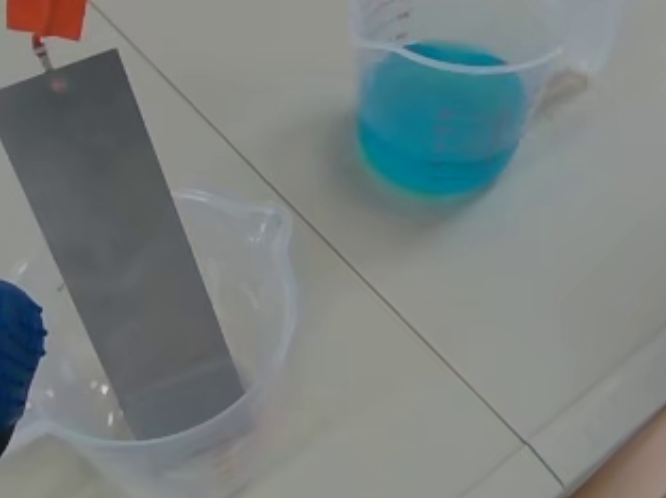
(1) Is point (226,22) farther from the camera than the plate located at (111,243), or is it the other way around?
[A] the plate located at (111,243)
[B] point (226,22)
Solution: B
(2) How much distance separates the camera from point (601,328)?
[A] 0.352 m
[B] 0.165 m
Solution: A
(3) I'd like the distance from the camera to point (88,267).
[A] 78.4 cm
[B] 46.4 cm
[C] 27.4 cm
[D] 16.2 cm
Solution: C
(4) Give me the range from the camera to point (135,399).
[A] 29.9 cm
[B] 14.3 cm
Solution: A
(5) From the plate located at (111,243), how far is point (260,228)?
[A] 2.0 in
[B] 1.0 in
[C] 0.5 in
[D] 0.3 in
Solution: A
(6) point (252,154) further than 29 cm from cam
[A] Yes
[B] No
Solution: A
